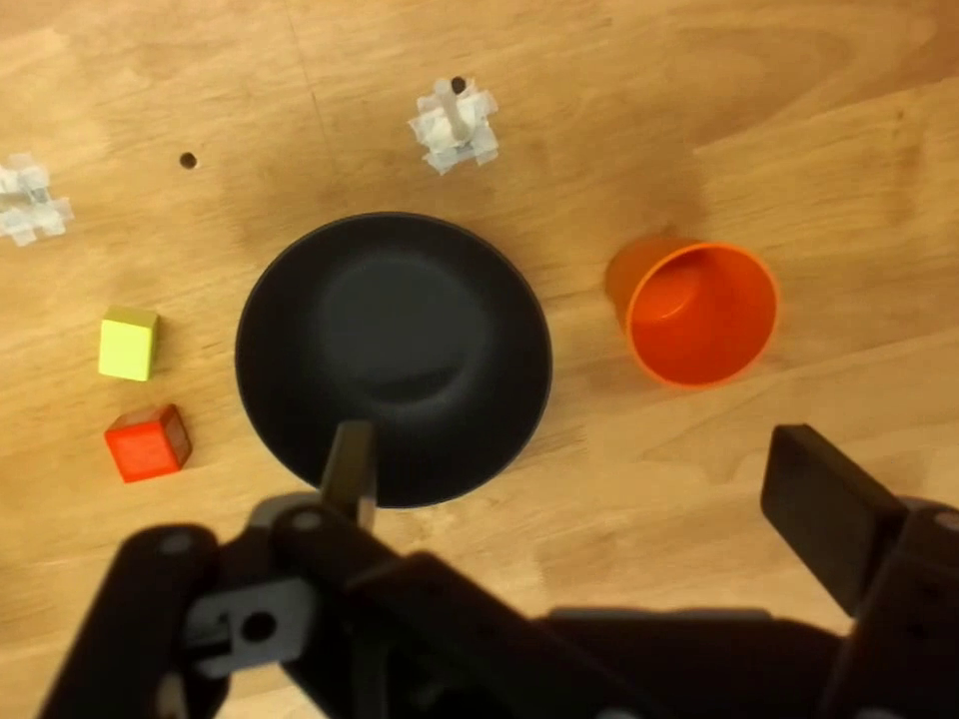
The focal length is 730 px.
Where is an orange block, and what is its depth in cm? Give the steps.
Position in the image: (147, 447)
Opposite edges: (137, 411), (159, 477)
Span in pixels = √((159 - 137)² + (477 - 411)²) = 70 px
Real span ≈ 4.2 cm
Distance = focal length × real span / span in pixels = 730 × 4.2 / 70 = 43.8 cm
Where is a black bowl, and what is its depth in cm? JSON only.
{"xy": [388, 330], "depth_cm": 45.2}
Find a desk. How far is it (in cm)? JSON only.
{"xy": [627, 91], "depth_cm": 40.9}
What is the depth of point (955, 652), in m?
0.08
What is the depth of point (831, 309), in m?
0.45
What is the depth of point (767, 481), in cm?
16.1
